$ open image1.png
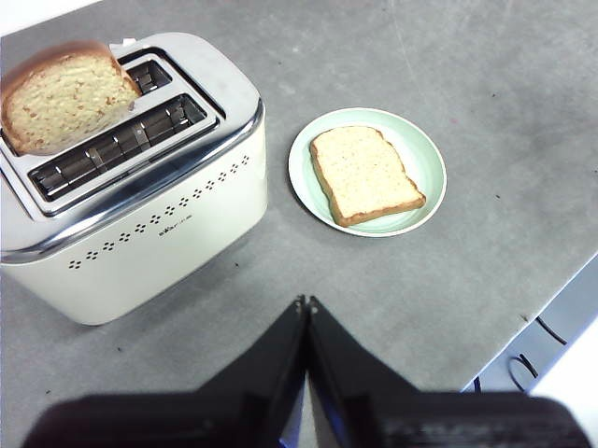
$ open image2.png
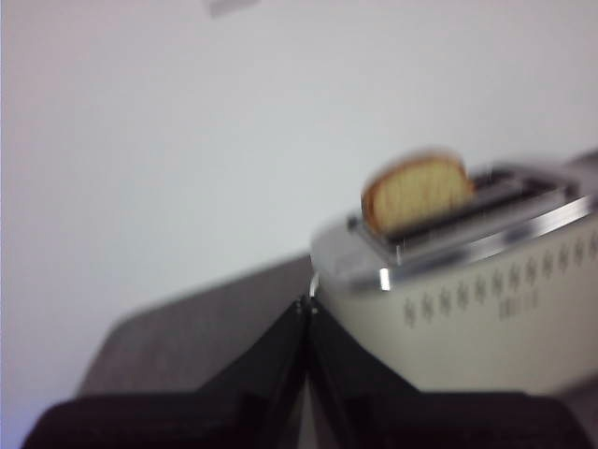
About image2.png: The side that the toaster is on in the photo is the right.
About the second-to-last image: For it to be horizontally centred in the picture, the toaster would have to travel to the right.
